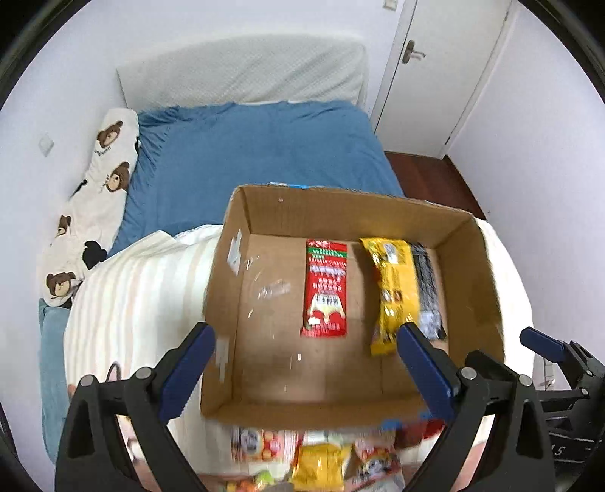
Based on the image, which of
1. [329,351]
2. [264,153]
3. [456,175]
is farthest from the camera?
[456,175]

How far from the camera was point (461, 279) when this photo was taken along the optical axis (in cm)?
28.7

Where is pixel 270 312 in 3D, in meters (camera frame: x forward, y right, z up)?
(0.290, -0.042, -0.071)

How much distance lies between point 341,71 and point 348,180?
0.80 metres

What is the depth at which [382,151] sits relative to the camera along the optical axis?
1.01 metres

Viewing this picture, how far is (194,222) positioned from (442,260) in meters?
0.75

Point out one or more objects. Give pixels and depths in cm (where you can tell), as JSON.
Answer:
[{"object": "open cardboard box", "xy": [223, 287], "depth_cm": 23.4}, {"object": "bed", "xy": [264, 151], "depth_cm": 93.3}, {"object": "bear-print pillow", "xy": [110, 151]}, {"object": "pale striped blanket", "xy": [143, 295], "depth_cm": 26.6}]

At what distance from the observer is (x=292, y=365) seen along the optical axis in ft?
0.87

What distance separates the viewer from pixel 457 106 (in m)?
1.28

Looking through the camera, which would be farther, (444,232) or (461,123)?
(461,123)

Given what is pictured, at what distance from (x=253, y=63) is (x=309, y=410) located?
57.34 inches

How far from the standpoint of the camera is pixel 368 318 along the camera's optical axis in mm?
300

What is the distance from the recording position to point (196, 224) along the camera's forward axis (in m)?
0.74

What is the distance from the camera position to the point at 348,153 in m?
0.95

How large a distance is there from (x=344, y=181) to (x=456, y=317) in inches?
27.95

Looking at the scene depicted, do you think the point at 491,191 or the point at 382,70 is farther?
the point at 491,191

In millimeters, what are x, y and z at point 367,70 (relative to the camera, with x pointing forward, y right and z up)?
(1053, 396, 1159)

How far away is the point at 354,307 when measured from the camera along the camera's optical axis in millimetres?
305
